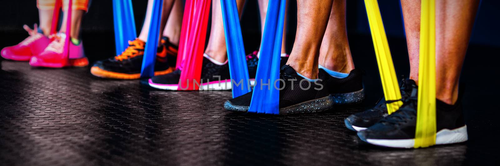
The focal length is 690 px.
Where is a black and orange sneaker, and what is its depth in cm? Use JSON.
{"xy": [135, 62], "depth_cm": 245.7}
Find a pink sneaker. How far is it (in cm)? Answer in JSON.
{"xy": [58, 56], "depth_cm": 267.8}
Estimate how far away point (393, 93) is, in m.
1.645
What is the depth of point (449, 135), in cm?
160.1
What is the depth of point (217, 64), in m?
2.254
